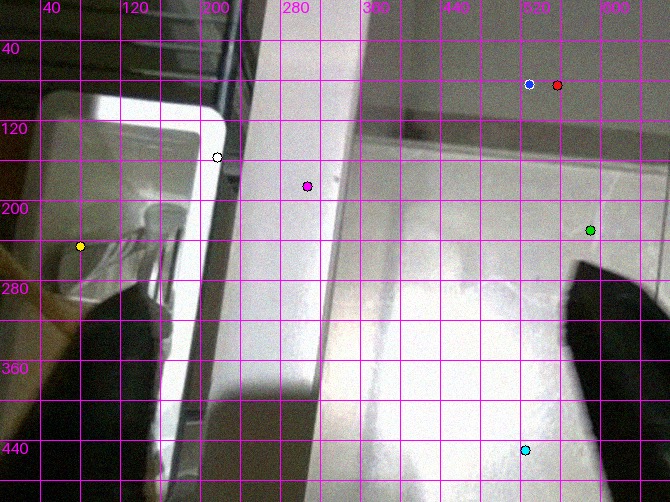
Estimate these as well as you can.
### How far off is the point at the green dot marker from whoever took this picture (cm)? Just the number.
94.3

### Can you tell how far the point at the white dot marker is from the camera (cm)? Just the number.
38.5

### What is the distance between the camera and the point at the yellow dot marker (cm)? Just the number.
40.3

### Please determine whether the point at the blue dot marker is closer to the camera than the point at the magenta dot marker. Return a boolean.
false

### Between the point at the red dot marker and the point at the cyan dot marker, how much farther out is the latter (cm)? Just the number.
14.6

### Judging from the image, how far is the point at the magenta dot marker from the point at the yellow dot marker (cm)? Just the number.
26.0

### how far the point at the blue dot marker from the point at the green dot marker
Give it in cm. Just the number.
23.4

